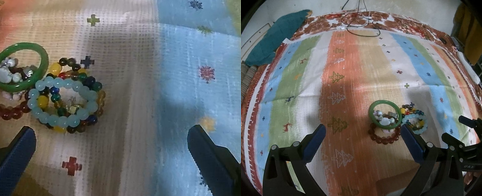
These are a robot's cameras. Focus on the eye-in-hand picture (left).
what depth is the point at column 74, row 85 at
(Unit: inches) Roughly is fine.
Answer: Somewhere near 8in.
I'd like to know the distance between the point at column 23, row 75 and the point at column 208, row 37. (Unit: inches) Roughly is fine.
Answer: 9in
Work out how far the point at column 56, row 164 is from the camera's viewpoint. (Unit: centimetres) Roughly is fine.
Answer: Roughly 18cm from the viewpoint.
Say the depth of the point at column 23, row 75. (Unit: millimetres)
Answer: 205mm or so.
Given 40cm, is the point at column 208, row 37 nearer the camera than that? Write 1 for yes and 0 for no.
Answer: 1
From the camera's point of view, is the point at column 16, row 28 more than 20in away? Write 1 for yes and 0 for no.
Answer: 0
